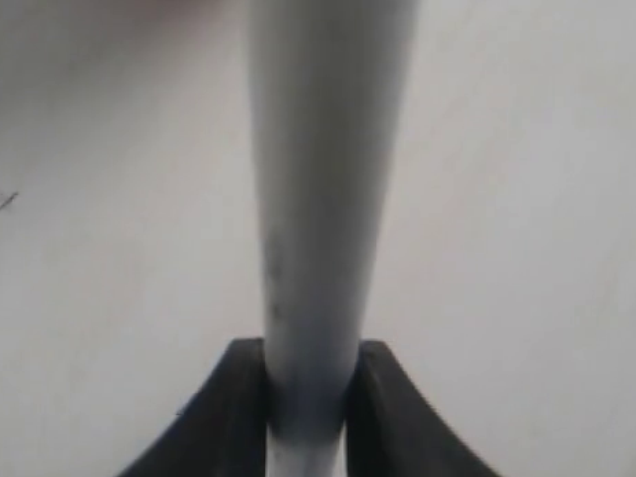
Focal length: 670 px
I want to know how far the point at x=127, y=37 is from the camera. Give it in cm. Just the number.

24.9

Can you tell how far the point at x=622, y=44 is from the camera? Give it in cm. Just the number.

29.9

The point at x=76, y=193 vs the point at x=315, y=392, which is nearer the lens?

point at x=315, y=392

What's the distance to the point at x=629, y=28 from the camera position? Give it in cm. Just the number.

29.9

